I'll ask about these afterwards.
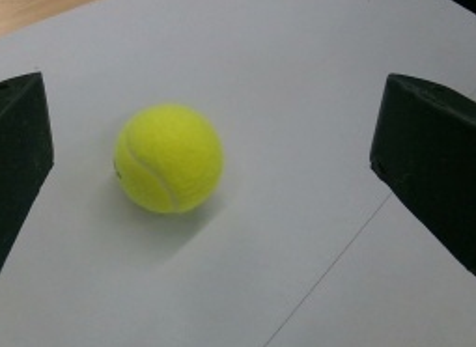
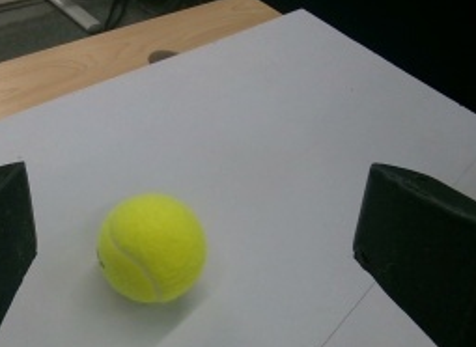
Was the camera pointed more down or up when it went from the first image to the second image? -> Up.
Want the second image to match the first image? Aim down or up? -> Down.
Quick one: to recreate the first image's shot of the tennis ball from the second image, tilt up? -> No.
